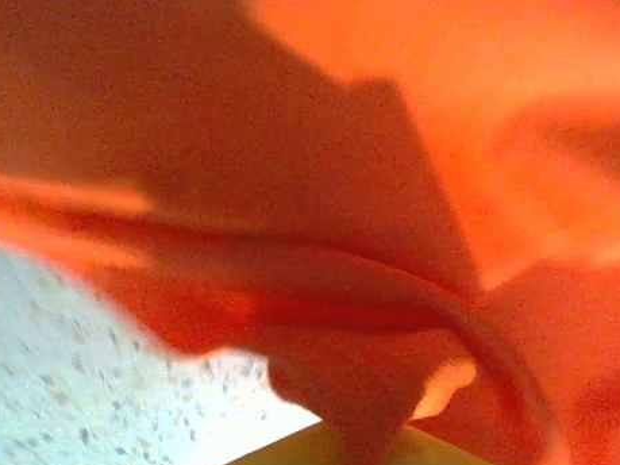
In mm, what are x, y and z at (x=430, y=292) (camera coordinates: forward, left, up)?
(152, -35, -18)

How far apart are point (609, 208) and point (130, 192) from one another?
13.9 cm

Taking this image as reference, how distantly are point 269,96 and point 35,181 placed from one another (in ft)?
0.23

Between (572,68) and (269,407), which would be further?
(269,407)

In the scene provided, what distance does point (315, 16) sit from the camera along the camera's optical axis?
0.14 meters

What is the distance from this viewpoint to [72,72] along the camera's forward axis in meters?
0.15

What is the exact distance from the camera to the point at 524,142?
0.14 metres

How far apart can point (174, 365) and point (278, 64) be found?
98mm

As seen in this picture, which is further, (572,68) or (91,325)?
(91,325)

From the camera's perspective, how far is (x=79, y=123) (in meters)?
0.15

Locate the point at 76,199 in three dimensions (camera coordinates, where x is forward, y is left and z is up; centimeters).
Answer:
(15.8, 6.7, 0.9)

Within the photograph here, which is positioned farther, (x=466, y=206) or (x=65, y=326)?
(x=65, y=326)

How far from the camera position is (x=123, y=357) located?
171 mm

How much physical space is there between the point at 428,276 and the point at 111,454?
11.9 centimetres

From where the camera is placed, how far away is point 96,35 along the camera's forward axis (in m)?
0.15

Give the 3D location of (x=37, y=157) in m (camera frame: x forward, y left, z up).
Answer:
(0.155, 0.077, 0.021)

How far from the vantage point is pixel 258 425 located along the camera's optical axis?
171 mm

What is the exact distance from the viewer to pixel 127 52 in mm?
148

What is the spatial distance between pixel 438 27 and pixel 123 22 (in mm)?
83

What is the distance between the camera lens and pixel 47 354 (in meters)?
0.17
